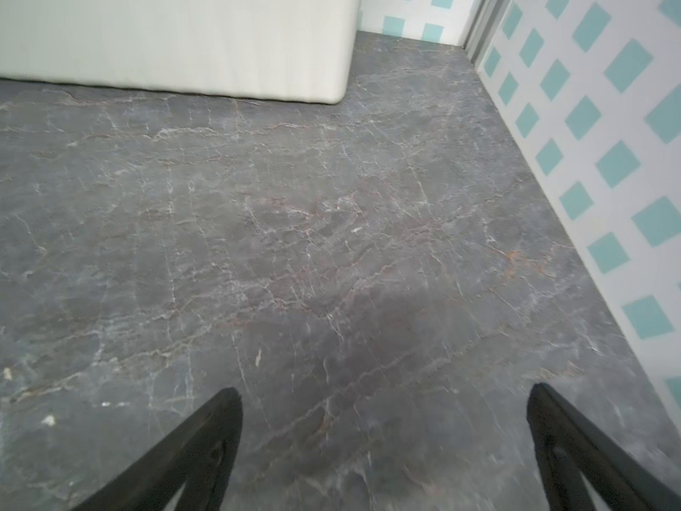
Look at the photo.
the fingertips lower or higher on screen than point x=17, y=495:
higher
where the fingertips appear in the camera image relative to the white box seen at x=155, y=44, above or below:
below
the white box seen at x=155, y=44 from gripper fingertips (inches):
10.2
